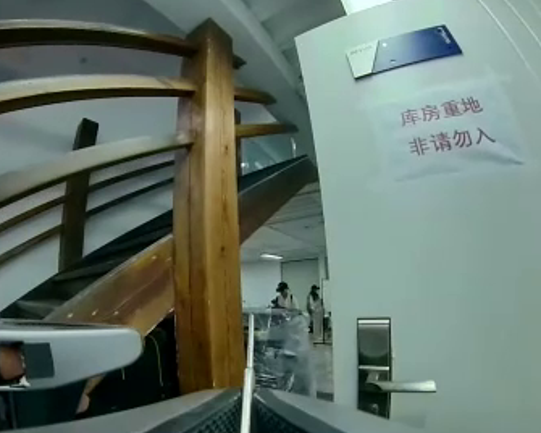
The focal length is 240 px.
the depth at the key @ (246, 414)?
8.0 centimeters.

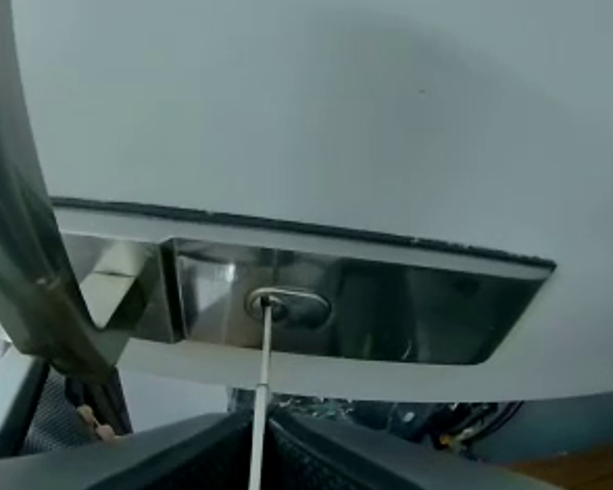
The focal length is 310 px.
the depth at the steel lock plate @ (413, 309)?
14.0 centimeters.

